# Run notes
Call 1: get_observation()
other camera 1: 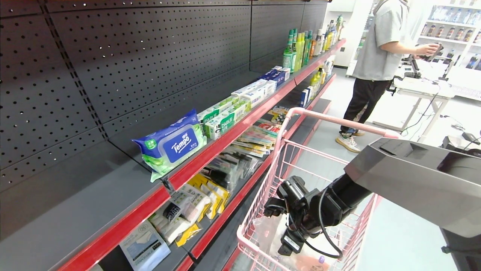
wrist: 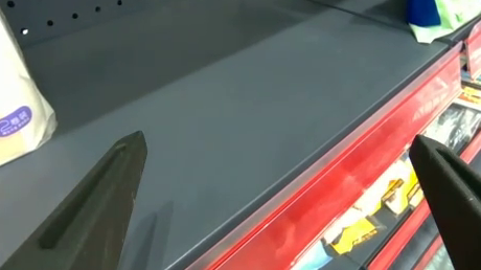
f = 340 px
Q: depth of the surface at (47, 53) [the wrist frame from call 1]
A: 33.5cm
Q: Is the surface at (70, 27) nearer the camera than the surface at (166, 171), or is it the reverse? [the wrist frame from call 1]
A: the surface at (166, 171)
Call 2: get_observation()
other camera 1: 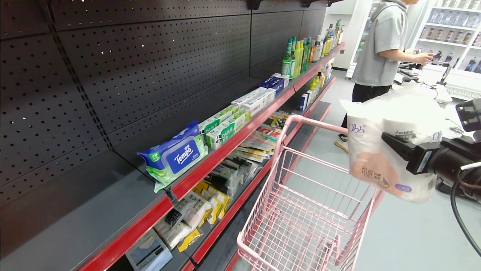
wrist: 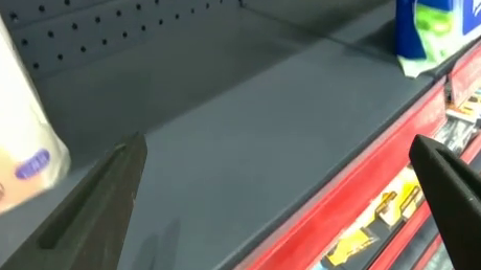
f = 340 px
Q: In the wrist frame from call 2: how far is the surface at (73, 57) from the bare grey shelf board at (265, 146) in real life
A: 25.3cm
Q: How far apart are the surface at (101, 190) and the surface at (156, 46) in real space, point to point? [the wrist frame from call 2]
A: 36.2cm
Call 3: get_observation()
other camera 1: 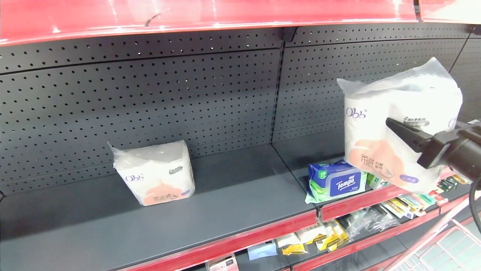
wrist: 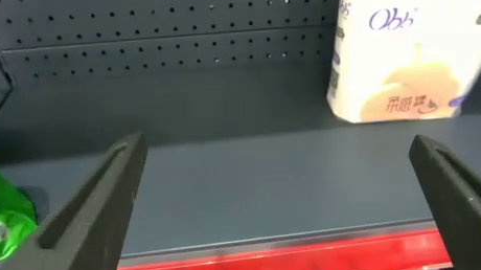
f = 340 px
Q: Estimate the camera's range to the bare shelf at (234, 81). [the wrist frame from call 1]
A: 29.9cm
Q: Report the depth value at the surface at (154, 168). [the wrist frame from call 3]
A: 37.6cm
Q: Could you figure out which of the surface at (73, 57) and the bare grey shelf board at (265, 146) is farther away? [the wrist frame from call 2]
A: the surface at (73, 57)
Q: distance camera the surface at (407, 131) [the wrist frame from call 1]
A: 28.0cm
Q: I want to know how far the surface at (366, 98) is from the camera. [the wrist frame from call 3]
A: 39.2cm
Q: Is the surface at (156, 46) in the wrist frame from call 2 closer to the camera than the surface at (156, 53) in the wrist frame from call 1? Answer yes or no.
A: no
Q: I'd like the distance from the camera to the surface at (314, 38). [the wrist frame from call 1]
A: 35.6cm
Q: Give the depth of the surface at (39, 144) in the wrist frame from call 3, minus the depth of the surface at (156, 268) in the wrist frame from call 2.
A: 21.0cm
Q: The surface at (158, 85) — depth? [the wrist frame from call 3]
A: 50.5cm
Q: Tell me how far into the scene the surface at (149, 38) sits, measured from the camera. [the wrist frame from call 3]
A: 50.4cm
